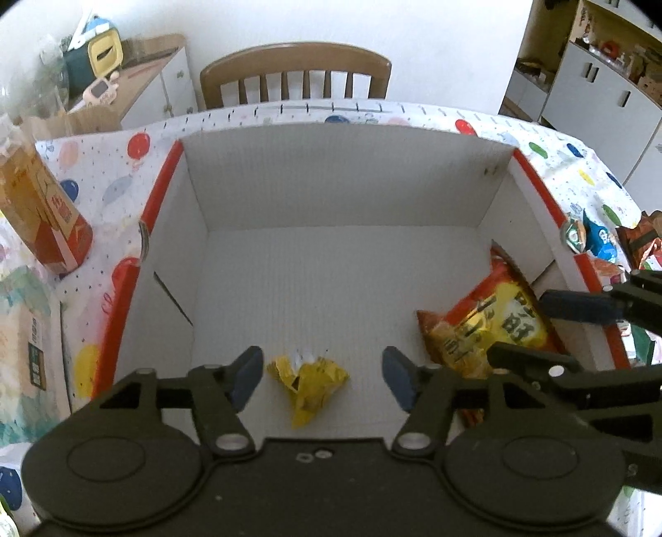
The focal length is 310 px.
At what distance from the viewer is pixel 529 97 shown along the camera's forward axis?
1.878 m

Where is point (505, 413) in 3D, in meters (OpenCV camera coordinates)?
(0.044, 0.033, 0.062)

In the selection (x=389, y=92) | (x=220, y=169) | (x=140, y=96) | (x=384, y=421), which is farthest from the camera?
(x=389, y=92)

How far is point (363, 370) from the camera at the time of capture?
21.2 centimetres

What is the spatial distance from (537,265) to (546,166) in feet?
1.079

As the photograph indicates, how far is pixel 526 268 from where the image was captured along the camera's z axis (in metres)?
0.205

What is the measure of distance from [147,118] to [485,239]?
65.2 centimetres

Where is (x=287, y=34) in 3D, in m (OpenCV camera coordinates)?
(-0.121, -0.797, 0.751)

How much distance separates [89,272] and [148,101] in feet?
1.564

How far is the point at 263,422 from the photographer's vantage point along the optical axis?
190 millimetres

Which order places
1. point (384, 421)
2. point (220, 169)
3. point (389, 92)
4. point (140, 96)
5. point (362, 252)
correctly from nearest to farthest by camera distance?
point (384, 421) < point (220, 169) < point (362, 252) < point (140, 96) < point (389, 92)

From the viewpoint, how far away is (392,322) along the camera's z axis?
0.761 feet

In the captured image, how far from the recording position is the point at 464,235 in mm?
280

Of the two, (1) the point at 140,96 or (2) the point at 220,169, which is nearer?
(2) the point at 220,169

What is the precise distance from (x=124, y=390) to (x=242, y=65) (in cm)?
71.2

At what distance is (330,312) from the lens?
0.770 ft

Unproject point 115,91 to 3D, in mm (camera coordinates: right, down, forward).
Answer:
(-421, -382, 421)

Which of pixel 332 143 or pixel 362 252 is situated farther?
pixel 362 252

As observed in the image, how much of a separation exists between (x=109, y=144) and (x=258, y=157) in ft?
0.983

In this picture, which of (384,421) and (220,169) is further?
(220,169)

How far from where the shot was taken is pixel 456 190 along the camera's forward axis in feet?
0.810

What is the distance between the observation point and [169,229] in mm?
177

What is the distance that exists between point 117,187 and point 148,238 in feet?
0.827
